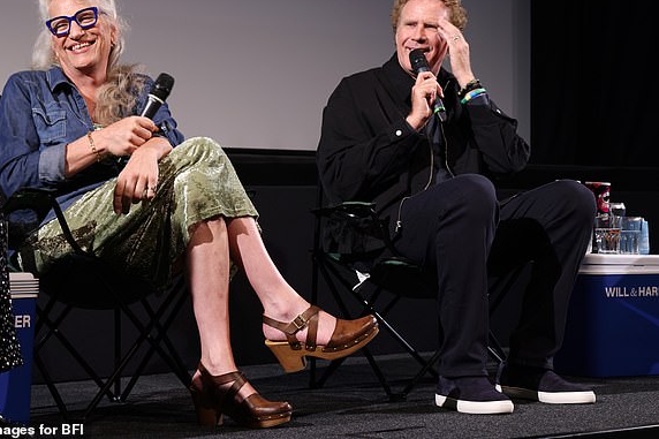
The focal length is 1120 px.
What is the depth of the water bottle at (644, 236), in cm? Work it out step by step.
Edge pixels: (644, 218), (644, 254)
Physical size ≈ 12.0 cm
Size in pixels = 254 - 218 = 36 px
Depth = focal length * physical size / size in pixels = 1120 * 12.0 / 36 = 373.3 cm
